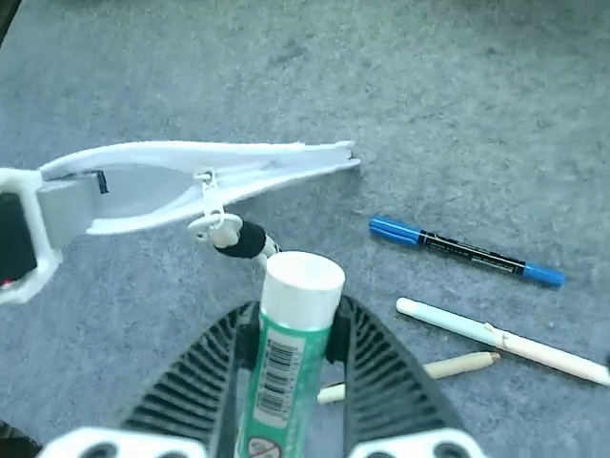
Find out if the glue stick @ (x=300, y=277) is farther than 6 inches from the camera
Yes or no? no
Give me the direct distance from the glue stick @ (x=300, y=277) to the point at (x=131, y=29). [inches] The estimated distance from the point at (x=131, y=29) to the glue stick @ (x=300, y=277) is 18.6 inches.
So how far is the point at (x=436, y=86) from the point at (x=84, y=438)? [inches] The vector from the point at (x=436, y=86) to the point at (x=84, y=438) has a length of 13.6 inches.
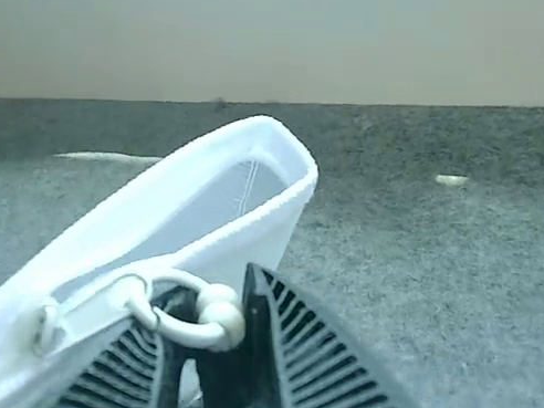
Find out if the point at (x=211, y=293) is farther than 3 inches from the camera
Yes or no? yes
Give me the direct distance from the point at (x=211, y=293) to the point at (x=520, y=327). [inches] The estimated distance from the point at (x=520, y=327) to the point at (x=211, y=293) is 8.8 inches.
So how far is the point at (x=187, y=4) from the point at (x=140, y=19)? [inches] The vector from the point at (x=187, y=4) to the point at (x=140, y=19) has a length of 1.9 inches.
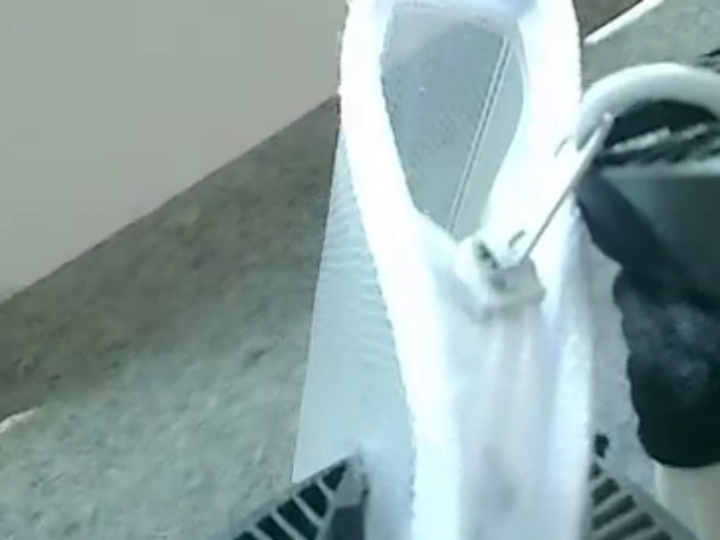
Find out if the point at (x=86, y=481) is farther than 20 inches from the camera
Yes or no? no
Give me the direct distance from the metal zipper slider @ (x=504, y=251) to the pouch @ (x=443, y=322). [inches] The estimated distance from the pouch @ (x=443, y=322) to the metal zipper slider @ (x=504, y=251) is 0.5 inches.
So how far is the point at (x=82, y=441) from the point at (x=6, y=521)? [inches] The vector from the point at (x=82, y=441) to the point at (x=6, y=521) has a length of 1.7 inches.
